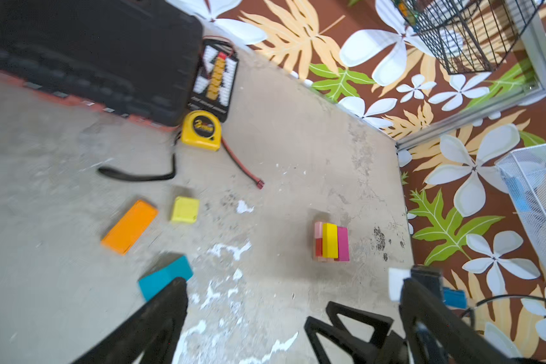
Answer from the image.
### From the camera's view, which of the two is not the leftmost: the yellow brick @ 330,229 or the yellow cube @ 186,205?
The yellow brick

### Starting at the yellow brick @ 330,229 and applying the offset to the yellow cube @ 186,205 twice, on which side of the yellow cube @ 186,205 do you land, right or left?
Left

